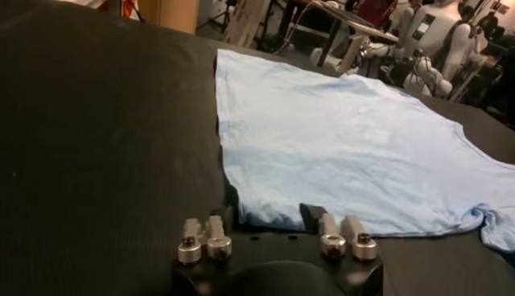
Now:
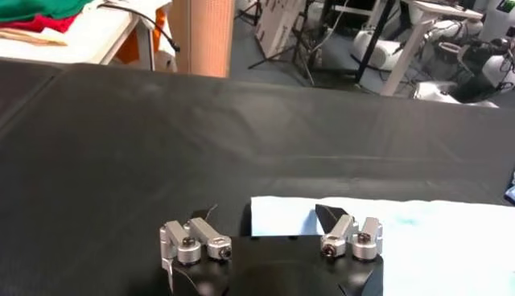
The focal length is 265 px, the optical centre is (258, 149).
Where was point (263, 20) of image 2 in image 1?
[230, 28]
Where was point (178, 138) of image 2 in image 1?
[138, 48]
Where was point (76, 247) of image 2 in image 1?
[74, 74]
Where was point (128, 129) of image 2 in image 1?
[105, 39]
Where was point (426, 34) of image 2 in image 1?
[362, 52]
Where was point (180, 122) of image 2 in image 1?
[141, 42]
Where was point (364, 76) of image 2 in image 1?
hidden
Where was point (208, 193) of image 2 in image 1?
[153, 71]
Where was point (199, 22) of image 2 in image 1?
[167, 16]
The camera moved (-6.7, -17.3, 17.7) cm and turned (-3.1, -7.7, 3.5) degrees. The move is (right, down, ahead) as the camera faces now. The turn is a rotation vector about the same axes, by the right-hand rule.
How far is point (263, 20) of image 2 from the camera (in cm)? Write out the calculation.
In image 1: (230, 28)
Lens distortion: small
With the camera's turn undone = (230, 28) rotated by (3.1, 7.7, -3.5) degrees = (258, 12)
Shift in y = 12 - 20 = -8 px, too small to triangulate
Depth by eye ≈ 266.9 cm
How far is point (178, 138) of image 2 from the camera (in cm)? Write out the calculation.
In image 1: (138, 48)
Lens distortion: small
With the camera's turn undone = (138, 48) rotated by (3.1, 7.7, -3.5) degrees = (171, 43)
Shift in y = 43 - 138 = -95 px
Pixels from centre = 43 - 149 = -106 px
Depth = (focal length × move down - pixels from centre × move ahead) / shift = (265 × (-17.3) - (-106) × 17.7) / (-95) = (-4584.5 - (-1876.2)) / (-95) = -2708.3 / (-95) = 28.5 cm
